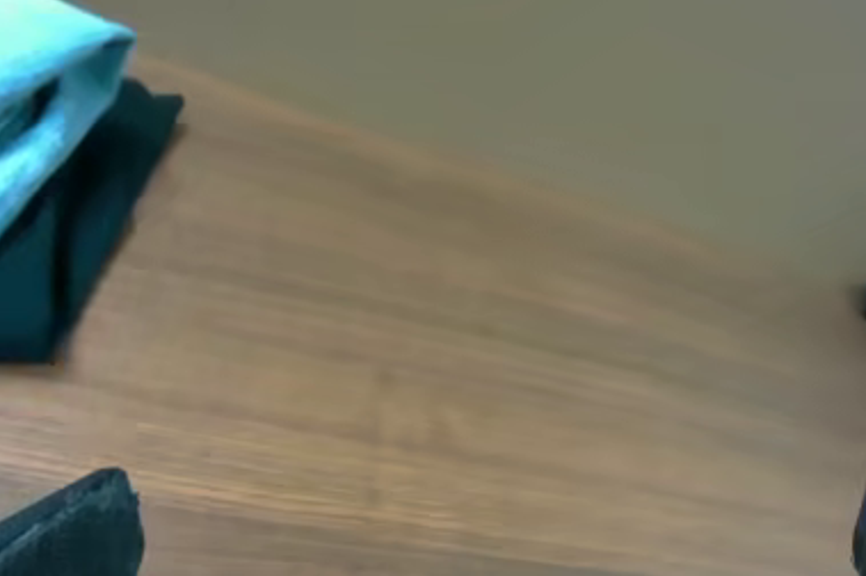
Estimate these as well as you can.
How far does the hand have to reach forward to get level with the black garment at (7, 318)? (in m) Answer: roughly 0.183 meters
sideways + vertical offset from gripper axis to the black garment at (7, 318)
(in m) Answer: left by 0.201 meters, then down by 0.086 meters
